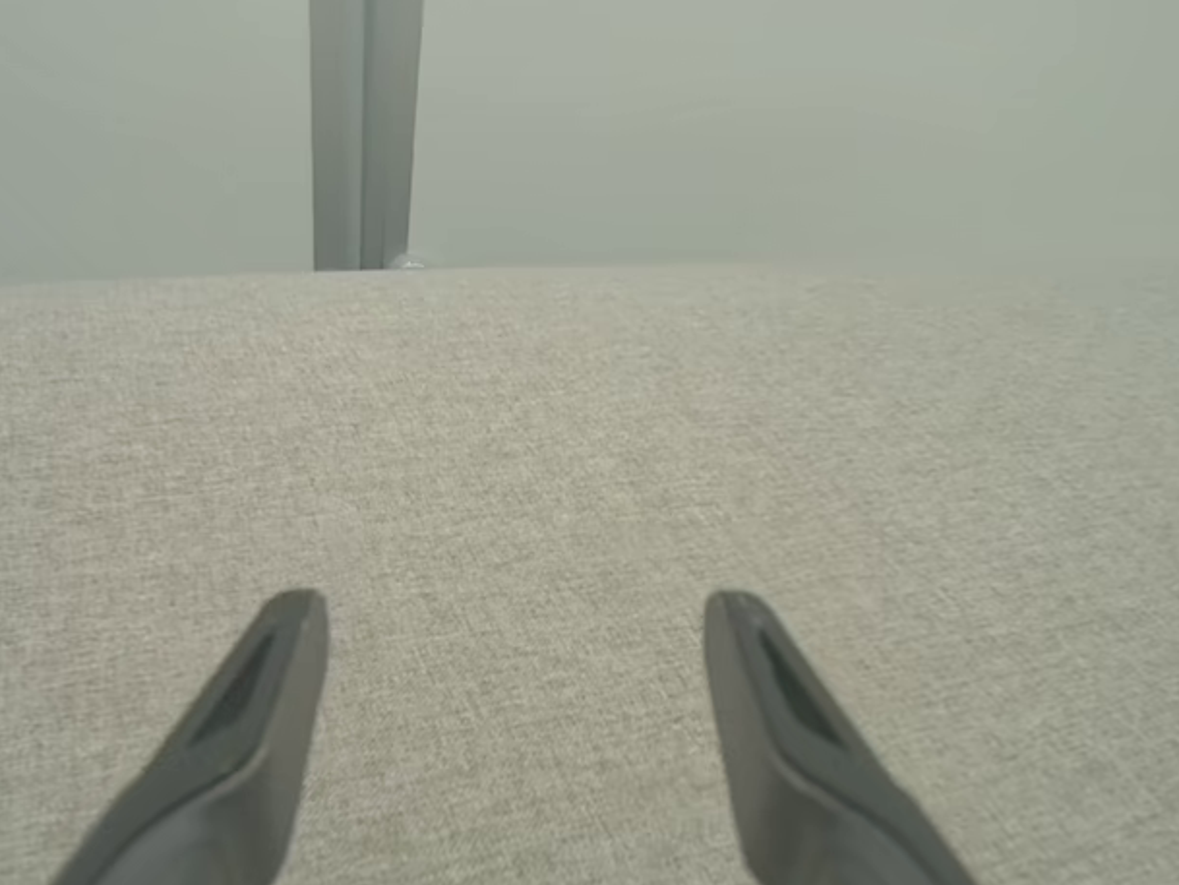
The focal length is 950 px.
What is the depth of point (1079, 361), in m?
0.350
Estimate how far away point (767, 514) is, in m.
0.235
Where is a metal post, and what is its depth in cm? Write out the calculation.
Pixel: (366, 80)
Opposite edges: (312, 87), (417, 87)
Size in the image = 417 − 312 = 105 px
Real size ≈ 6.8 cm
Depth = focal length × real size ÷ size in the image = 950 × 6.8 ÷ 105 = 61.5 cm
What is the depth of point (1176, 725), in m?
0.196
